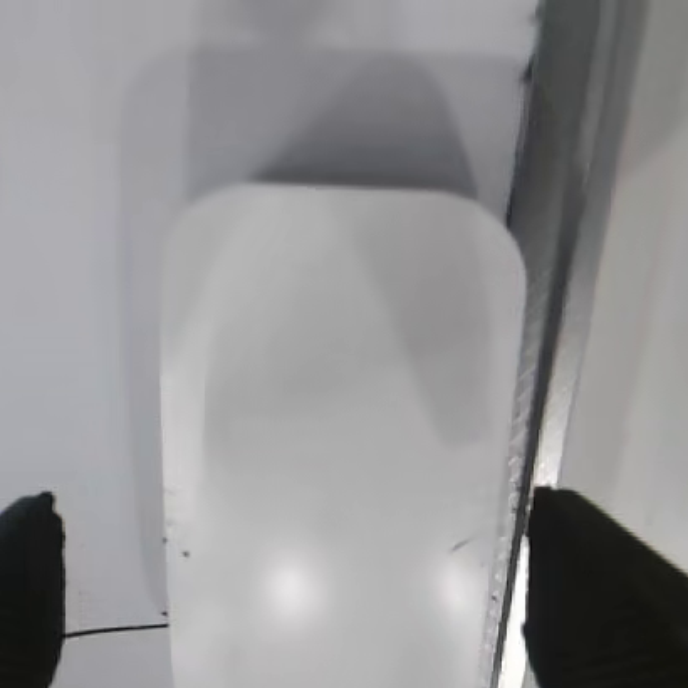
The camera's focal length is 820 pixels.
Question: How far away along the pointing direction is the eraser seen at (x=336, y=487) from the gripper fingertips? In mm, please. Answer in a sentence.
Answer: Ignoring sideways offset, the eraser seen at (x=336, y=487) is ahead of the fingertips along the approach axis by 38 mm.

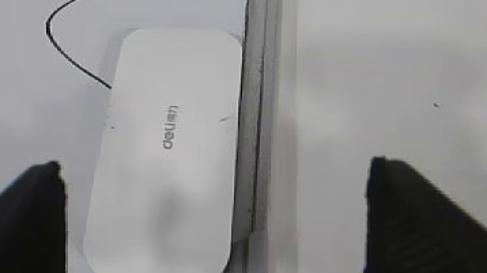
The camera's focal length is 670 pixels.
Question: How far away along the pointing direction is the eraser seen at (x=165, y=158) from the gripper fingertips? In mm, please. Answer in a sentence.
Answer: Ignoring sideways offset, the eraser seen at (x=165, y=158) is ahead of the fingertips along the approach axis by 151 mm.

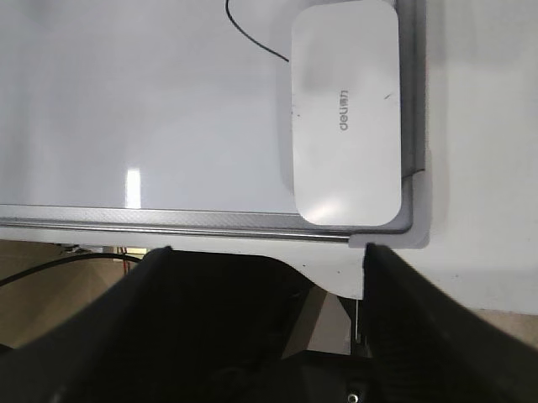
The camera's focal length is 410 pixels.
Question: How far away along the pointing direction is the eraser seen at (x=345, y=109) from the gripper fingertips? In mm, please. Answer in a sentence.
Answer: Ignoring sideways offset, the eraser seen at (x=345, y=109) is ahead of the fingertips along the approach axis by 132 mm.

